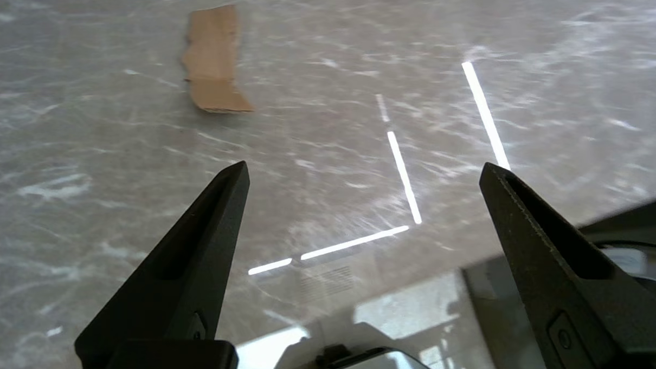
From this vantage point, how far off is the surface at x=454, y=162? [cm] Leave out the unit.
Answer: 36.0
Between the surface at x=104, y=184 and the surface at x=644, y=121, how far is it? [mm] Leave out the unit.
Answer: 619
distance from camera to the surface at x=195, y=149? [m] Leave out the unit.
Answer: 0.295
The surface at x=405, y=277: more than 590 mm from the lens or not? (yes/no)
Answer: no
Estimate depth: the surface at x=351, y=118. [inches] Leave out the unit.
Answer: 13.5
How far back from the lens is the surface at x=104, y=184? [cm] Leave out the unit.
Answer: 26.8
